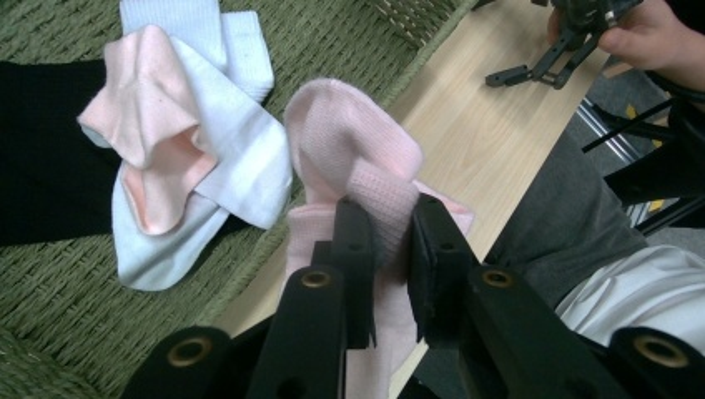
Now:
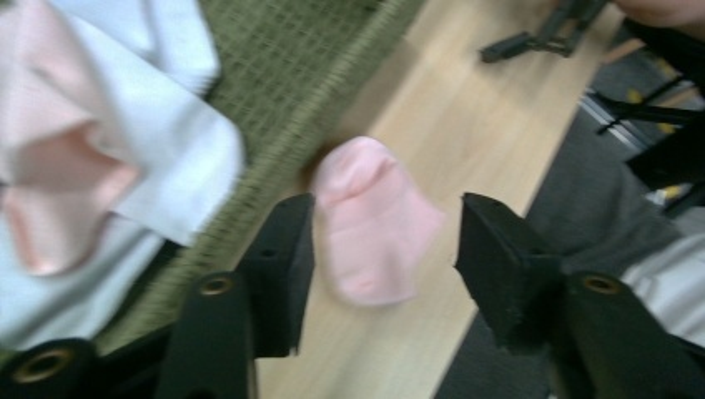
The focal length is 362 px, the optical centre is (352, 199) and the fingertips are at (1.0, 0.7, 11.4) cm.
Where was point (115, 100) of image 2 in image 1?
[201, 105]
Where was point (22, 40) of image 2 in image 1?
[145, 59]
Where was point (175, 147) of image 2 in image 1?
[240, 143]
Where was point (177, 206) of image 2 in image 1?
[241, 191]
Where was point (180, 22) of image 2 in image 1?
[244, 40]
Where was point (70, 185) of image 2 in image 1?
[172, 170]
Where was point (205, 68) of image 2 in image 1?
[263, 80]
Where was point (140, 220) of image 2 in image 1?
[214, 199]
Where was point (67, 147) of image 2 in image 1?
[172, 142]
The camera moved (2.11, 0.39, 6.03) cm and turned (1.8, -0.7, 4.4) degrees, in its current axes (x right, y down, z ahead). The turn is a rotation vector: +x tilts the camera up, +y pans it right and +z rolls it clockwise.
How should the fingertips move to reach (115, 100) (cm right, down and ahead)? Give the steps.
Same point in image 1: (201, 105)
Lens distortion: small
With the camera's turn undone = (201, 105) rotated by (-1.8, 0.7, -4.4) degrees = (201, 129)
Parallax in x = 201 - 115 = 86 px
Pixels from centre = 201 - 352 = -151 px
Depth = (focal length × move right - pixels from centre × move ahead) / parallax = (362 × 2.11 - (-151) × 6.03) / 86 = (763.82 - (-910.53)) / 86 = 1674.35 / 86 = 19.5 cm
Right of the camera = (x - centre x) × depth / focal length = (115 - 352) × 19.5 / 362 = -12.8 cm
Down from the camera = (y - centre y) × depth / focal length = (100 - 199) × 19.5 / 362 = -5.3 cm
From the fingertips = (right, down, depth) - fingertips = (-12.8, -5.3, 19.5) - (1.0, 0.7, 11.4) = (-13.8, -6.0, 8.1) cm
Would the fingertips close on that exact spot? no
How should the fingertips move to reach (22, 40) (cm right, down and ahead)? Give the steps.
Same point in image 1: (145, 59)
Lens distortion: small
With the camera's turn undone = (145, 59) rotated by (-1.8, 0.7, -4.4) degrees = (144, 89)
Parallax in x = 144 - 22 = 122 px
Pixels from centre = 144 - 352 = -208 px
Depth = (focal length × move right - pixels from centre × move ahead) / parallax = (362 × 2.11 - (-208) × 6.03) / 122 = (763.82 - (-1254.24)) / 122 = 2018.06 / 122 = 16.5 cm
Right of the camera ≈ -15.2 cm
Down from the camera ≈ -7.3 cm
From the fingertips = (right, down, depth) - fingertips = (-15.2, -7.3, 16.5) - (1.0, 0.7, 11.4) = (-16.2, -8.0, 5.1) cm
Would the fingertips close on that exact spot? no
